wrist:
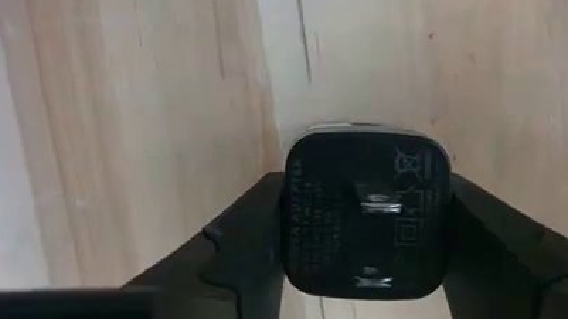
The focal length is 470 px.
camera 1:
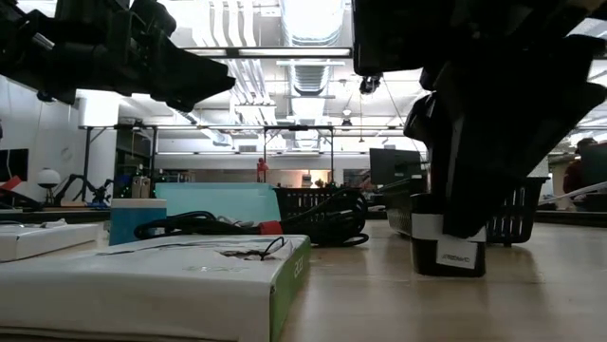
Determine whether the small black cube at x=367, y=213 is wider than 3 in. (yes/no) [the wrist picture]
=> No
